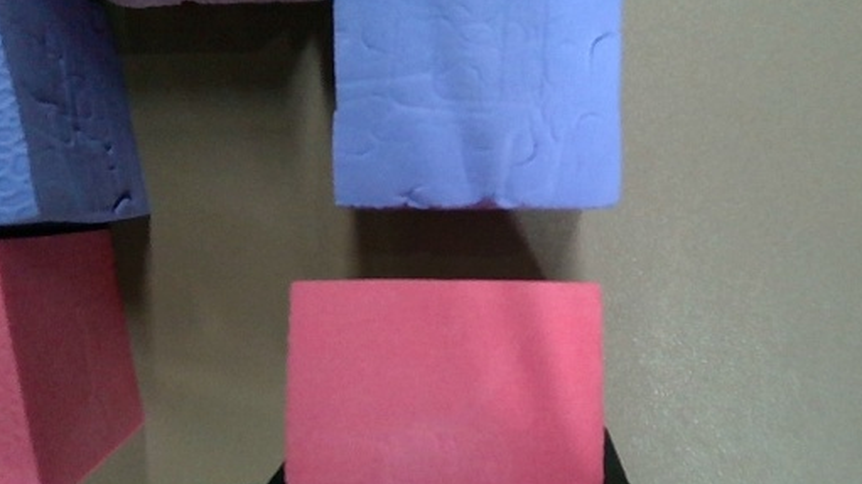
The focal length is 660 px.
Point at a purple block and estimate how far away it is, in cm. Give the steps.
Location: (479, 16)
Edge pixels: (336, 58), (619, 58)
Apparent size = 619 − 336 = 283 px
True size ≈ 5.7 cm
Depth = focal length × true size / apparent size = 660 × 5.7 / 283 = 13.3 cm
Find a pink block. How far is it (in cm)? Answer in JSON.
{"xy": [48, 395], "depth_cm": 14.5}
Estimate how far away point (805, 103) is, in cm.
18.8
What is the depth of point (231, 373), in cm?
19.4
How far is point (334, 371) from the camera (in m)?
0.119
